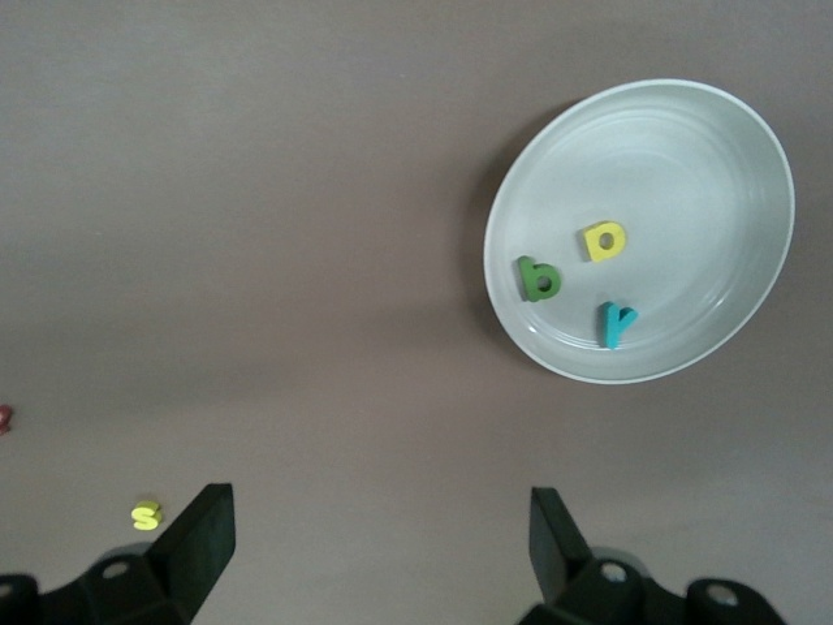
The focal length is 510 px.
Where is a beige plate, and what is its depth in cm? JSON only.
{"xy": [730, 132], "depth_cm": 30.3}
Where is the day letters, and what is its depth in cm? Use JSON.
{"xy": [605, 242], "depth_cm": 33.8}
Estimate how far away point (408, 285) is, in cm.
35.3
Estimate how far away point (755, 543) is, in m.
0.454
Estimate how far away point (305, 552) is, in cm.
44.6
